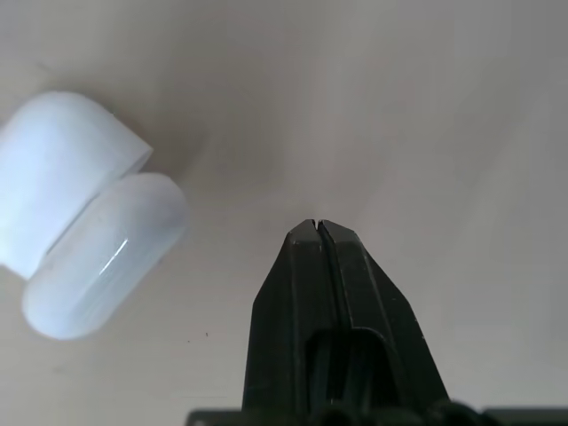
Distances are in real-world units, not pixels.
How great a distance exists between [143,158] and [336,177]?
5.7 centimetres

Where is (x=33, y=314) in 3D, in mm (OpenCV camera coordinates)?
(-54, 21, 73)

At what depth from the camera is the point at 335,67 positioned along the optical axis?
9.9 cm

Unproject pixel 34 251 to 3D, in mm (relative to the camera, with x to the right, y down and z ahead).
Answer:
(-58, 8, 79)

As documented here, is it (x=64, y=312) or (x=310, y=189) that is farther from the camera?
(x=310, y=189)

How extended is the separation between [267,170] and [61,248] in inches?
2.22

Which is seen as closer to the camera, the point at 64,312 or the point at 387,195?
the point at 64,312

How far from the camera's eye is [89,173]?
7.8cm

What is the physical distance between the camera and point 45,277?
0.073 m

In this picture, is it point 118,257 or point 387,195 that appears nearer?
point 118,257

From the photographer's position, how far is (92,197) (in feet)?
0.257

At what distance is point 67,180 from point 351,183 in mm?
78

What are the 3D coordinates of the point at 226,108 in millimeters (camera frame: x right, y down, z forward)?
(-16, -30, 97)

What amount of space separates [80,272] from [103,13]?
6.4cm

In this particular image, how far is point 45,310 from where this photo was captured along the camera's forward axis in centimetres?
7.2

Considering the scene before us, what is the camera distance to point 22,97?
3.49 inches

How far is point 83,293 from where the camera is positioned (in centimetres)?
7.3

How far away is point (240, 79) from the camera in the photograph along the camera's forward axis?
0.096 metres

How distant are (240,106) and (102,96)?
3.7 centimetres

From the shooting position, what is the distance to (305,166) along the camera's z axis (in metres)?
0.106
